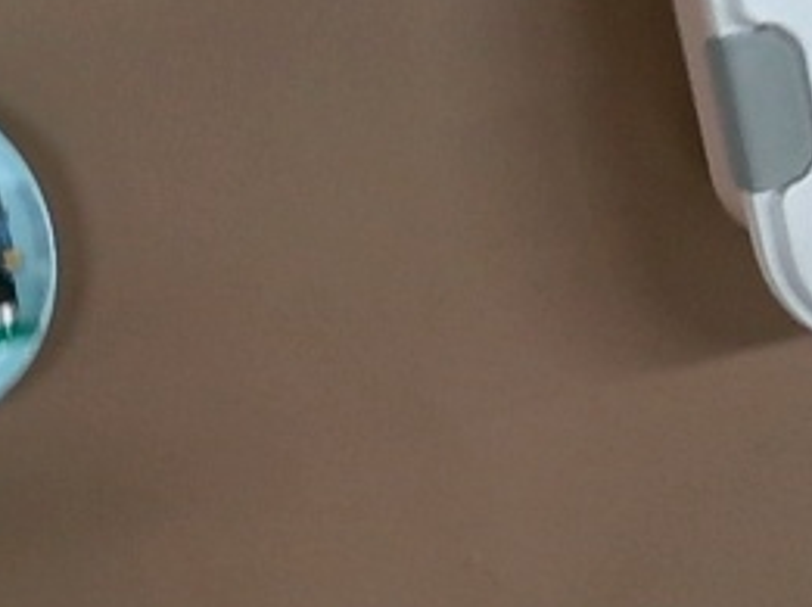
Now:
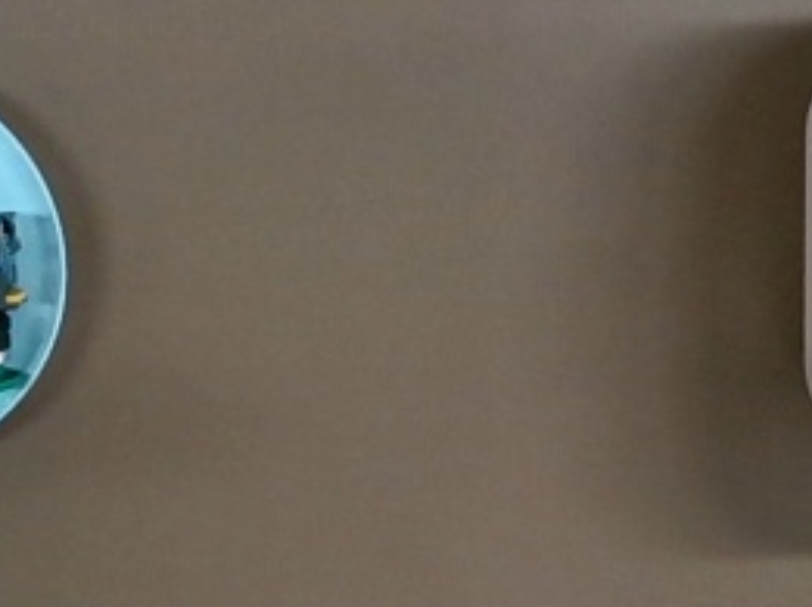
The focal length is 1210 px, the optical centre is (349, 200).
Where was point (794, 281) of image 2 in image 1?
[690, 107]
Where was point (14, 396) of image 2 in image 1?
[31, 347]
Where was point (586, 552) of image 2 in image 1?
[558, 383]
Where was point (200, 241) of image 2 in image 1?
[162, 177]
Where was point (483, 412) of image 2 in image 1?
[441, 277]
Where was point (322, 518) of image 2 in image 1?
[319, 398]
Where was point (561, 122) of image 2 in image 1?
[454, 9]
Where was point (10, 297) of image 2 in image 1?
[8, 258]
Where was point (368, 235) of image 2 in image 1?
[307, 142]
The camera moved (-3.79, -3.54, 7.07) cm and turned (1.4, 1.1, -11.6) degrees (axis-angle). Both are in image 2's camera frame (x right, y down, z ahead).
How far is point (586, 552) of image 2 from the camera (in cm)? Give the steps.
Same point in image 1: (558, 383)
Lens distortion: small
Corrected for the turn = (558, 383) rotated by (-1.4, -1.1, 11.6) degrees = (491, 449)
Disparity in y = 449 - 552 = -103 px
Pixels from centre = 449 - 200 = 249 px
Depth = (focal length × move down - pixels from centre × move ahead) / disparity = (1210 × (-3.54) - 249 × 7.07) / (-103) = (-4283.4 - 1760.43) / (-103) = -6043.83 / (-103) = 58.7 cm
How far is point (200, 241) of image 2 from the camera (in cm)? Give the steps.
Same point in image 1: (162, 177)
Lens distortion: small
Corrected for the turn = (162, 177) rotated by (-1.4, -1.1, 11.6) degrees = (144, 167)
Disparity in y = 167 - 241 = -74 px
Pixels from centre = 167 - 200 = -33 px
Depth = (focal length × move down - pixels from centre × move ahead) / disparity = (1210 × (-3.54) - (-33) × 7.07) / (-74) = (-4283.4 - (-233.31)) / (-74) = -4050.09 / (-74) = 54.7 cm
